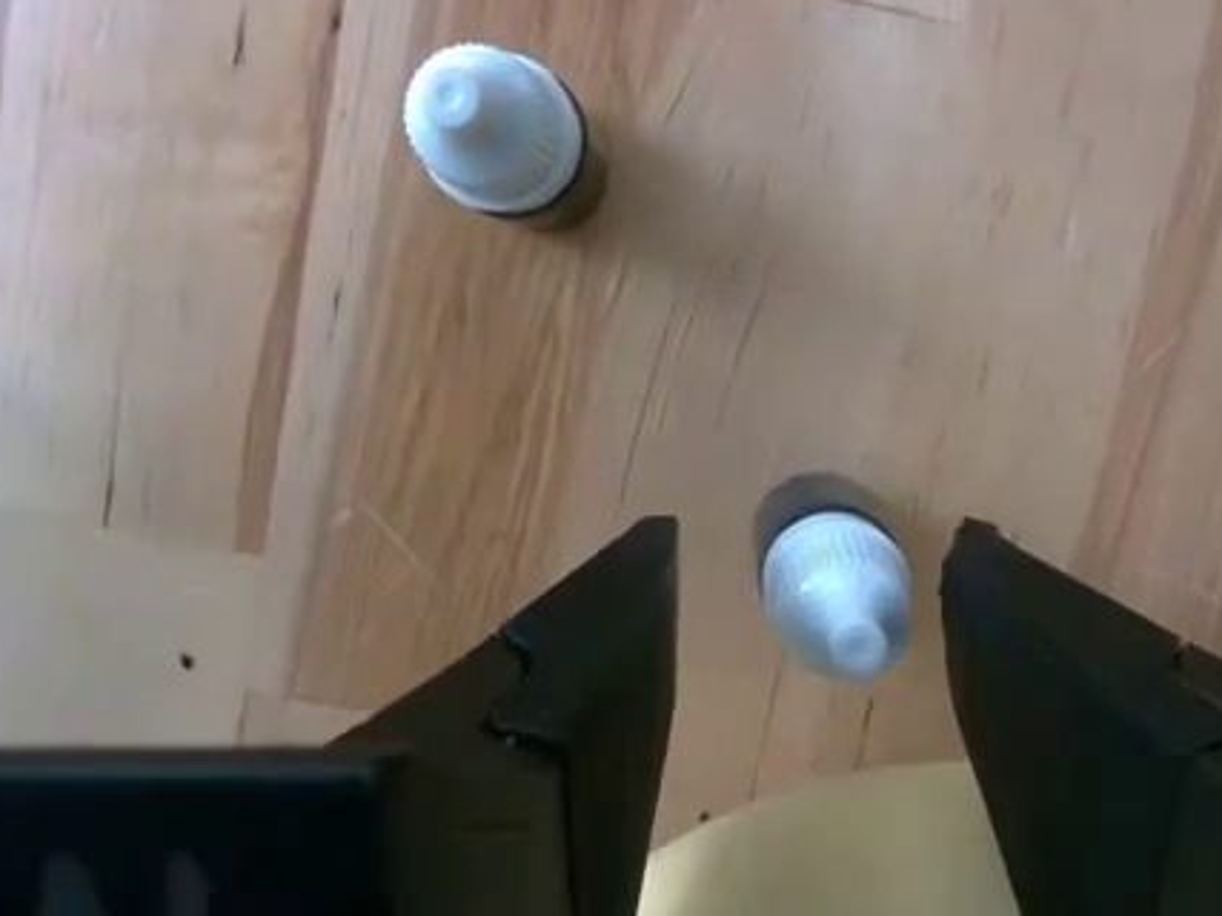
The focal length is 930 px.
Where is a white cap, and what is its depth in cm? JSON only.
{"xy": [490, 110], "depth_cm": 9.0}
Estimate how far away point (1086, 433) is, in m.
0.140
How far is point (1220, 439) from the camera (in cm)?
14.1
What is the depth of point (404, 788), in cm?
3.5
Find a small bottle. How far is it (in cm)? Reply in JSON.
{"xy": [834, 562], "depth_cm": 10.2}
